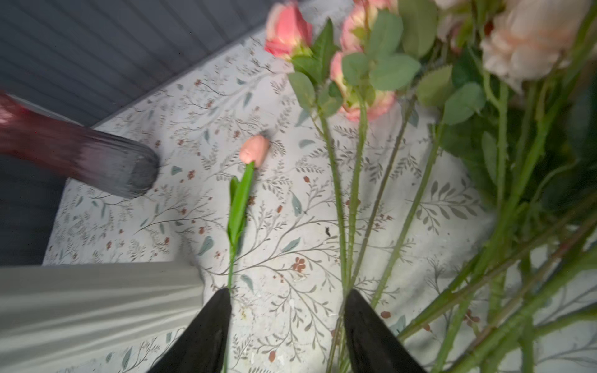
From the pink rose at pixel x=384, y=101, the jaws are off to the left as seen in the photo.
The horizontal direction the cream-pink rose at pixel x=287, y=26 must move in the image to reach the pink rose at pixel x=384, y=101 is right.
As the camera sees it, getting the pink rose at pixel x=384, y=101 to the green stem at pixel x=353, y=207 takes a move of 0.03 meters left, 0.11 meters down and 0.01 meters forward.
